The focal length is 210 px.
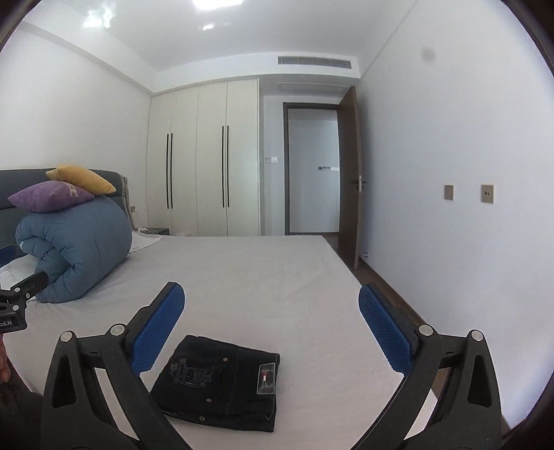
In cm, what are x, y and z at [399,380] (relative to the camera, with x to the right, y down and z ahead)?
(27.3, 34.2, 31.3)

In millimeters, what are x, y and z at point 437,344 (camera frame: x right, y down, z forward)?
(70, 51, 60)

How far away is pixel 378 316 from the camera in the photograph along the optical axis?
0.093 meters

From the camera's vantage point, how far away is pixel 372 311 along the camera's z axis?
99 millimetres

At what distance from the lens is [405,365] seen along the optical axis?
6.4 centimetres

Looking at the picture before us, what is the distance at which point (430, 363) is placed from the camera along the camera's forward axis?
0.170 ft

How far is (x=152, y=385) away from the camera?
0.994 feet

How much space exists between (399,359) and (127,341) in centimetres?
11.4

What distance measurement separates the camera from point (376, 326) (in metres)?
0.093

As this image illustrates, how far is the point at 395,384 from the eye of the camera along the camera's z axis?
0.306m

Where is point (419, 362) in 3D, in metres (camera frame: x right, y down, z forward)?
(0.056, 0.053, 0.055)

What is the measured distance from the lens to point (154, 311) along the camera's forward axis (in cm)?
8.0

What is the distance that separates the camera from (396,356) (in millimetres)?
71
